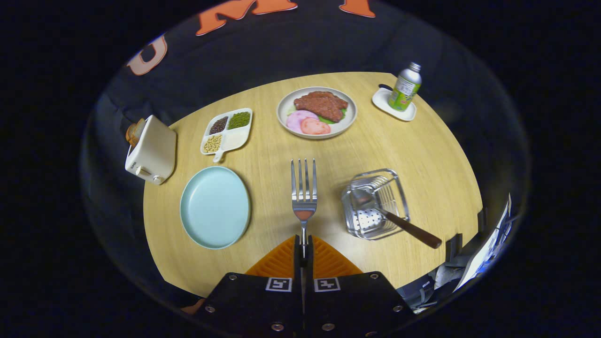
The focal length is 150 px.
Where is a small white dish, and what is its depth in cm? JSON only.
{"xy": [405, 115], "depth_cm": 35.2}
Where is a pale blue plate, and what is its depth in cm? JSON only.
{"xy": [213, 203], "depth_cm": 30.8}
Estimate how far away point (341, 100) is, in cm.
35.6
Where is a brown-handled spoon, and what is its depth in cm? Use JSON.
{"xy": [364, 202], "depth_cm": 26.1}
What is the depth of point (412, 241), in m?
0.232
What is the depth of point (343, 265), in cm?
8.4
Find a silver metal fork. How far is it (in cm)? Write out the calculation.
Location: (305, 214)
Opposite edges: (293, 210), (316, 209)
Size in the image = √((316 − 293)² + (210 − 209)²) = 23 px
Real size ≈ 2.3 cm
Distance from the camera = focal length × real size / size in the image = 150 × 2.3 / 23 = 15.0 cm
